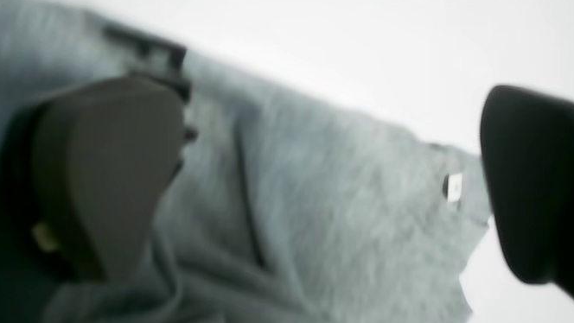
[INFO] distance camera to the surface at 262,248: 8.8 in
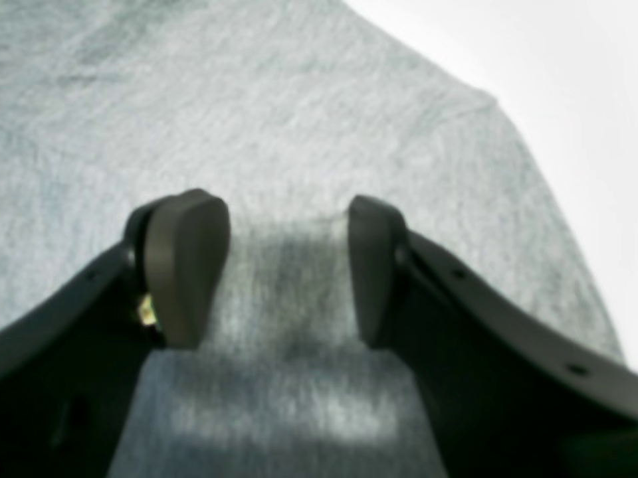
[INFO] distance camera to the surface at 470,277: 3.1 in
